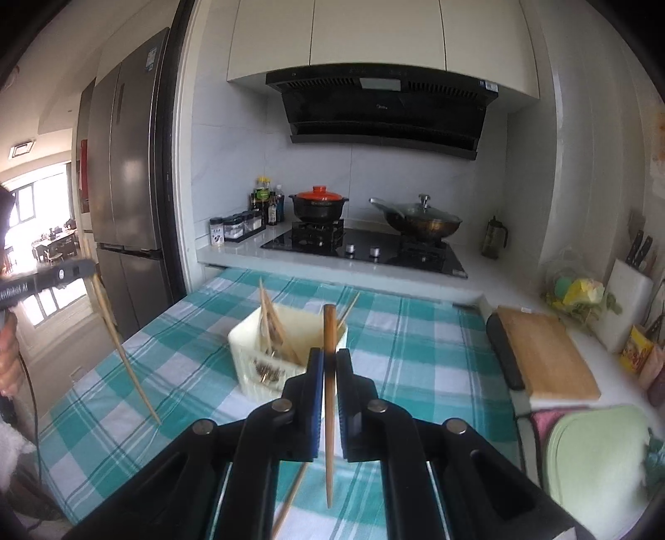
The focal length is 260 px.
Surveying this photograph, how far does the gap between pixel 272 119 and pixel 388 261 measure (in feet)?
3.325

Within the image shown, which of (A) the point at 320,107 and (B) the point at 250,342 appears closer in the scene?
(B) the point at 250,342

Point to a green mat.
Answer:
(594, 457)

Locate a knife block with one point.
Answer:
(630,303)

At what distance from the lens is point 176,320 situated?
591mm

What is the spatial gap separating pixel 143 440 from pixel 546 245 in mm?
1158

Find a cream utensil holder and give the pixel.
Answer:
(274, 353)

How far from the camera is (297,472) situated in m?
0.287

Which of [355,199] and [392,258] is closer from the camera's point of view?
[392,258]

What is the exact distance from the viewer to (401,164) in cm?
109.7

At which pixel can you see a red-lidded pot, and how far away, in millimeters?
(318, 204), 961 millimeters

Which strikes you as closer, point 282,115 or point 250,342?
point 250,342

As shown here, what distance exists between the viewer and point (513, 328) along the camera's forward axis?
18.56 inches

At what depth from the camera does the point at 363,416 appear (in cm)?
7.5

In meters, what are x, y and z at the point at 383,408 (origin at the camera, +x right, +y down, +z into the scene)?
(0.019, 0.040, 0.077)

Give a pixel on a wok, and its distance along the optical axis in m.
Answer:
(420, 220), 0.821 m

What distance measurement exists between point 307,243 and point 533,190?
934 mm

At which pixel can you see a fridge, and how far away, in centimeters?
(125,200), 86.7 centimeters

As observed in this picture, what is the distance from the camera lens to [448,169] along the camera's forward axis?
40.76 inches

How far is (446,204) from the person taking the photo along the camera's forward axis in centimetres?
111.0

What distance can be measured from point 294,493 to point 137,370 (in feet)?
1.328

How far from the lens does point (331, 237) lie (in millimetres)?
1008

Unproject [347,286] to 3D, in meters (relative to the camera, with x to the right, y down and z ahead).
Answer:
(0.060, -0.001, 0.791)
